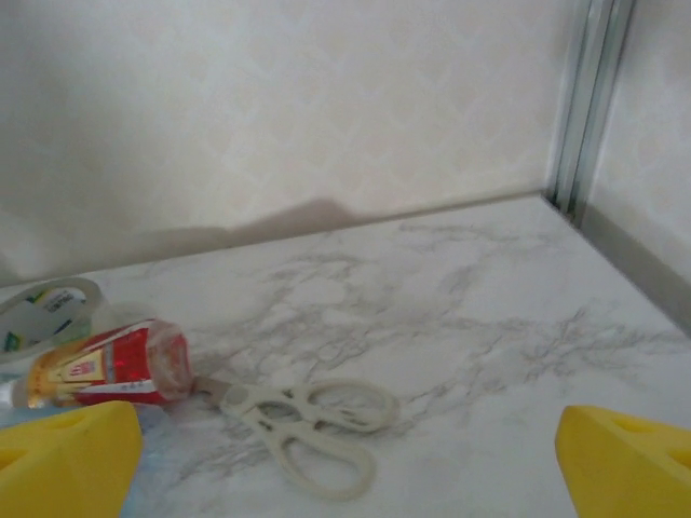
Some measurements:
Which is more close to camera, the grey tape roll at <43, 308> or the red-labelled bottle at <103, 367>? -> Closer: the red-labelled bottle
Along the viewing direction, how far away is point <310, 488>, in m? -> Point <310, 488> sits about 0.257 metres away.
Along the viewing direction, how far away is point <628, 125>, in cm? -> That's 40.5 centimetres.
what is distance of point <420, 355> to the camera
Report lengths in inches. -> Around 13.1 inches.
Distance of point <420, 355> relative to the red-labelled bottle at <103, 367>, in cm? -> It comes to 22.6 centimetres.
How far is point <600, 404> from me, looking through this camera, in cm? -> About 28.2 centimetres.
